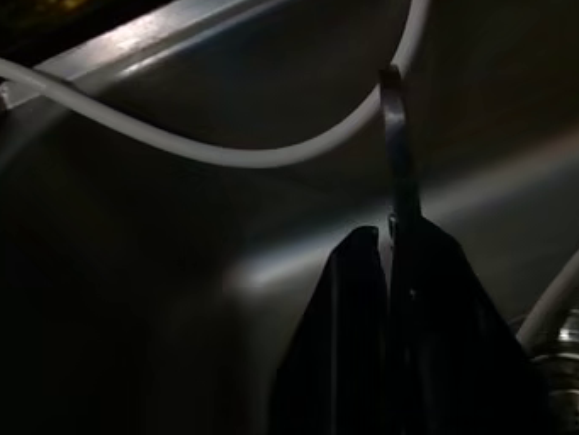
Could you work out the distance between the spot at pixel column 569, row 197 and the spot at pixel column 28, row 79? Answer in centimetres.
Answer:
About 32.8 cm
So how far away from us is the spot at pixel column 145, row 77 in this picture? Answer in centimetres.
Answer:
About 39.5 cm
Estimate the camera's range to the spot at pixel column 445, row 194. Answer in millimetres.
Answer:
About 435 mm
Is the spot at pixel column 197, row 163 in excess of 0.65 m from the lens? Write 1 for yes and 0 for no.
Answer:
0
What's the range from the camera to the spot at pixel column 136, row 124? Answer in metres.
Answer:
About 0.384 m
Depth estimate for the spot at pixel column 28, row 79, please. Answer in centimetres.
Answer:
About 39.1 cm
